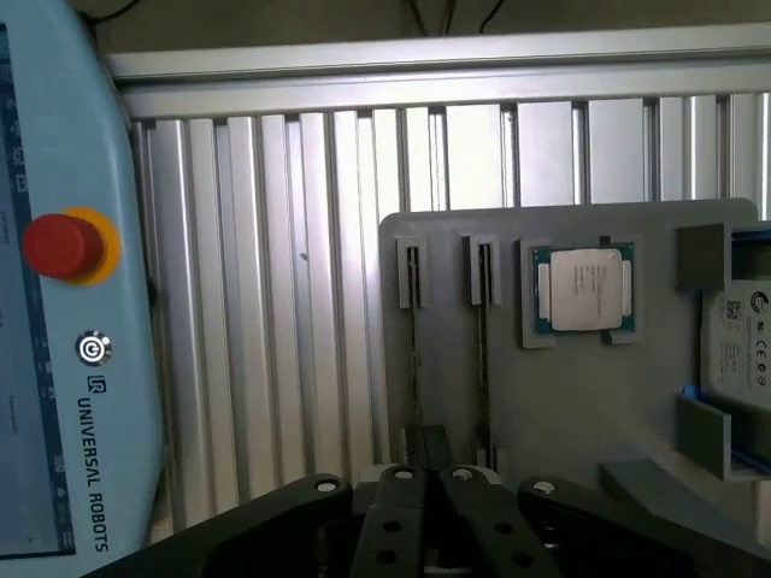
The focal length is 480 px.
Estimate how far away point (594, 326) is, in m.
0.247
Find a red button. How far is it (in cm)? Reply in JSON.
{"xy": [63, 247], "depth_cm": 20.6}
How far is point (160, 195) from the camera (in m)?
0.267
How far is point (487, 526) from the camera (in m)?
0.083
